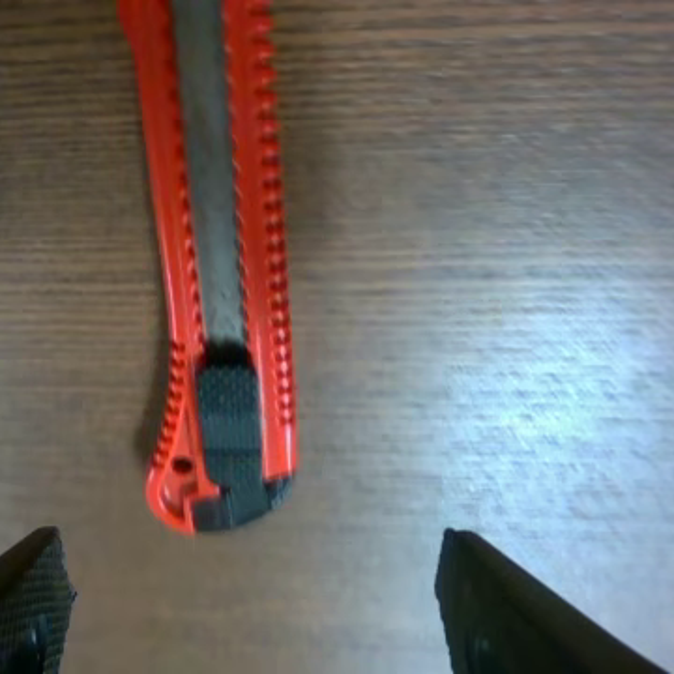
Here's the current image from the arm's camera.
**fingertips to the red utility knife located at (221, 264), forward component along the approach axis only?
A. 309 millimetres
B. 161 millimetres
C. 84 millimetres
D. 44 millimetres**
D

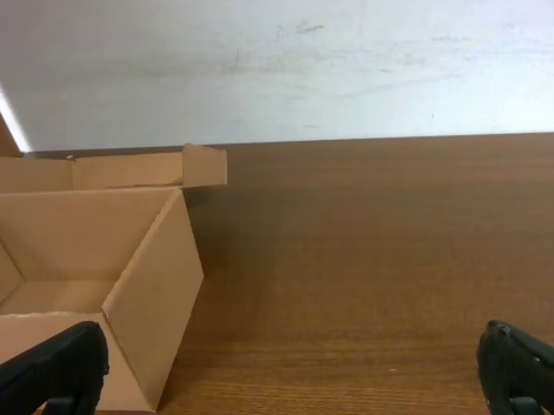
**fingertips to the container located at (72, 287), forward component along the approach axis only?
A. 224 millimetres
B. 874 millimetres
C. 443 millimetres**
A

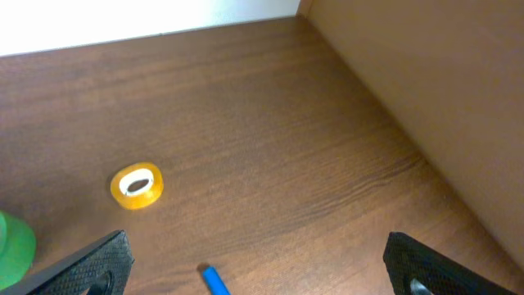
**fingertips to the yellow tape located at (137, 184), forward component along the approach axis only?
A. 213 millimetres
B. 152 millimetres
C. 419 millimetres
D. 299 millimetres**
A

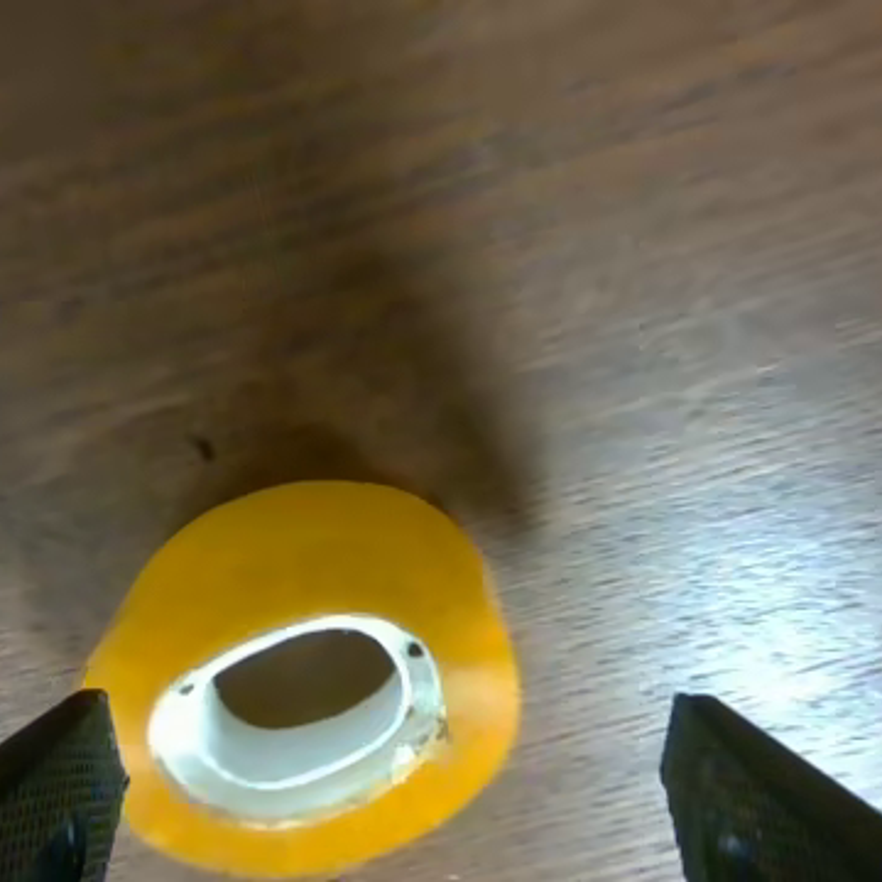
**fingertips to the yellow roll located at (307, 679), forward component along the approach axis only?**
24 millimetres

